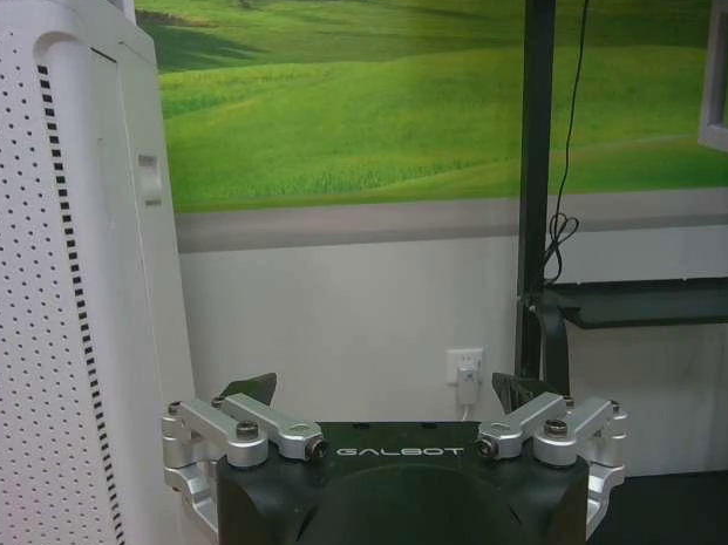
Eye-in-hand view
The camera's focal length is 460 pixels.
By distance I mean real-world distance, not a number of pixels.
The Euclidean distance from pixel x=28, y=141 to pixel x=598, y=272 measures 105.9 cm.
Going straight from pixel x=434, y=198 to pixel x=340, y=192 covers 20.0 cm.
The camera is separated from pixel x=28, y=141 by 47.7 cm.
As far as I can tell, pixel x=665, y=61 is 96.0 cm from the camera.
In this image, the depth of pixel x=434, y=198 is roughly 99.0 cm.
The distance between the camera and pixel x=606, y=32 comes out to 94.1 cm.
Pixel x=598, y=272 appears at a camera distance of 104.6 cm.
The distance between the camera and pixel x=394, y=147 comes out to 96.4 cm.
